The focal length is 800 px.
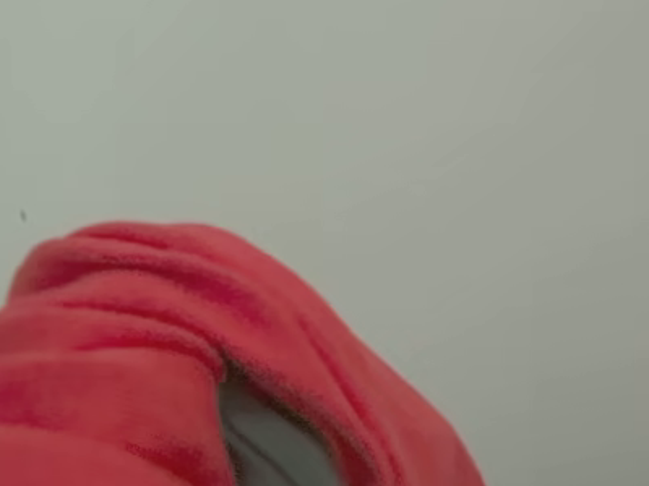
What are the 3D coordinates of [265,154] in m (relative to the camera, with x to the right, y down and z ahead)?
(-0.047, -0.068, 0.614)

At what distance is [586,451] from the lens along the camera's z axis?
0.760 metres

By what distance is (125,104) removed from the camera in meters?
0.572

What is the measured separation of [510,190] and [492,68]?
10.2cm

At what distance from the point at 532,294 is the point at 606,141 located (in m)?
0.142

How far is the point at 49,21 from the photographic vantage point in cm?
54.2

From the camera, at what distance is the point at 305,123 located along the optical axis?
0.619 metres

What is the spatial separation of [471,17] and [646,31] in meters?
0.158

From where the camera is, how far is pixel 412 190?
2.157 feet

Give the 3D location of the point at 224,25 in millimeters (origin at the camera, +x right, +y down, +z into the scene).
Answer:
(-75, -164, 583)

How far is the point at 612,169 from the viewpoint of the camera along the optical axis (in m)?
0.704

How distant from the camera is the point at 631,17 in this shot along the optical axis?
2.231 ft

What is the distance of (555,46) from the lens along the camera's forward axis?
666 millimetres

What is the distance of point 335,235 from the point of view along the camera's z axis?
64.6cm

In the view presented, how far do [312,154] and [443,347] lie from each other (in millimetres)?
204

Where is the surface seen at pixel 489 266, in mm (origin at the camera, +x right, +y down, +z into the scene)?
(135, 20, 692)

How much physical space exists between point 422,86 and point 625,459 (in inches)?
15.67

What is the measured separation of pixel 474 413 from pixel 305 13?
37.1 centimetres
